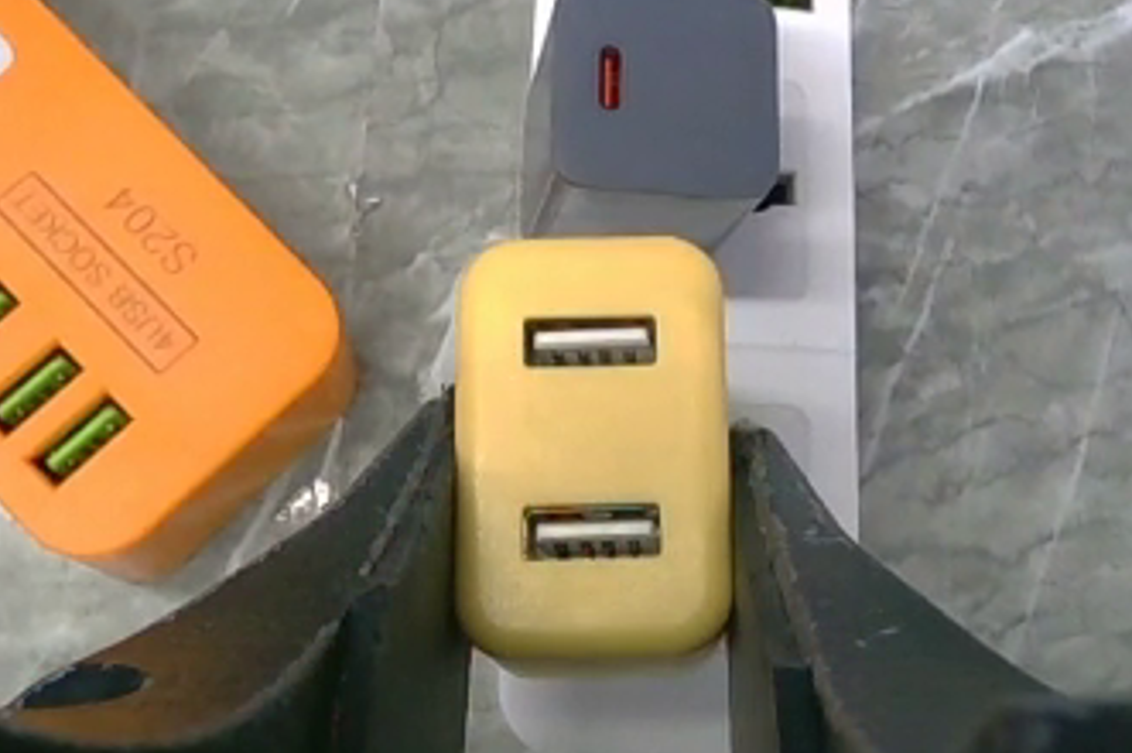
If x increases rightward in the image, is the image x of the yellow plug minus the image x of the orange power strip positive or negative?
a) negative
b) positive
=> b) positive
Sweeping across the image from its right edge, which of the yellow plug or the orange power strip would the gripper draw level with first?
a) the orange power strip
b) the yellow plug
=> b) the yellow plug
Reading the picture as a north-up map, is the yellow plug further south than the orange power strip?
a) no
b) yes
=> b) yes
